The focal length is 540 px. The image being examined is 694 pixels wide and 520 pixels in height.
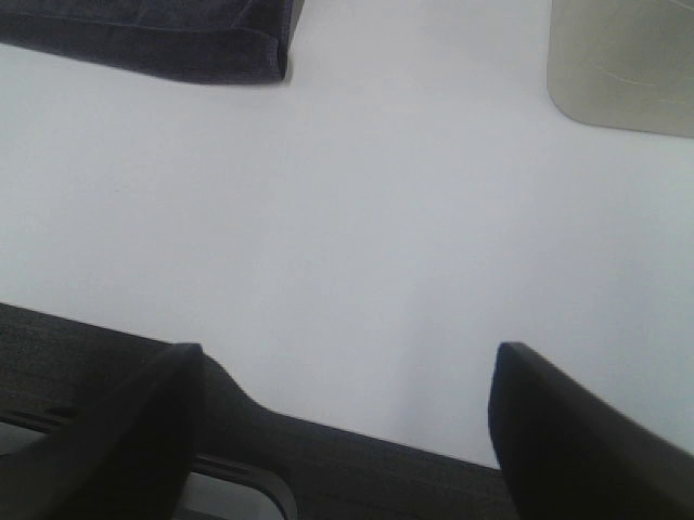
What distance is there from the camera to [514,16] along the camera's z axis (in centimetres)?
38.9

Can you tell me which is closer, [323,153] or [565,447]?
[565,447]

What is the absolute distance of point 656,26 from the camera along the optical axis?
265mm

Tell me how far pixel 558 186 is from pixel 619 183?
40 mm

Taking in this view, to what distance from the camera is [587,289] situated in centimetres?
34.6

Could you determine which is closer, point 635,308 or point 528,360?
point 528,360

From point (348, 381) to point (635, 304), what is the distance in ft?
0.61

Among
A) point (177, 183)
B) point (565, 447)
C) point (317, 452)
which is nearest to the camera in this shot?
point (565, 447)

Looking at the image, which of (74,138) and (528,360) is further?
(74,138)

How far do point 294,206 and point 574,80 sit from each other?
0.19m

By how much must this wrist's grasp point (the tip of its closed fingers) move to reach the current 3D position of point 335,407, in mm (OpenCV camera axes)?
(-7, 70, 209)

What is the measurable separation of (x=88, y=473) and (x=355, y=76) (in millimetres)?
344

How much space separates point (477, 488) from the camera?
32.0 centimetres

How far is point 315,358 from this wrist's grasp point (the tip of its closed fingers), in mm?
221

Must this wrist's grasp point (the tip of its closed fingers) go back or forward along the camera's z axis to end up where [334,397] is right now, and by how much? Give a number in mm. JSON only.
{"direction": "forward", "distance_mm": 211}

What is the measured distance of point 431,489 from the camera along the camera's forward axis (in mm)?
320

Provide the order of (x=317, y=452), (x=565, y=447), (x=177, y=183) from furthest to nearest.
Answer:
(x=177, y=183) → (x=317, y=452) → (x=565, y=447)

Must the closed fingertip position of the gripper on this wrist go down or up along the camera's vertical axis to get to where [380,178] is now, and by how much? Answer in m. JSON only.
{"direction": "up", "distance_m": 0.074}

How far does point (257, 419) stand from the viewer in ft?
1.08

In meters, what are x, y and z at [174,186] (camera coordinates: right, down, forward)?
(-0.115, -0.036, 0.362)

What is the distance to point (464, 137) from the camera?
0.37 metres

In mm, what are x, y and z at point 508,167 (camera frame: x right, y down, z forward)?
(108, -50, 365)

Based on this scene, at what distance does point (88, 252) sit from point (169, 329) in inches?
2.92

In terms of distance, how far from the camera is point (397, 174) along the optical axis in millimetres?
364

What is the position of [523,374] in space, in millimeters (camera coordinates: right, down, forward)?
(33, 25, 103)

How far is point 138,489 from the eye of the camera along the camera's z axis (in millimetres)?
86

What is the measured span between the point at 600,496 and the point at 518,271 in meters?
0.28
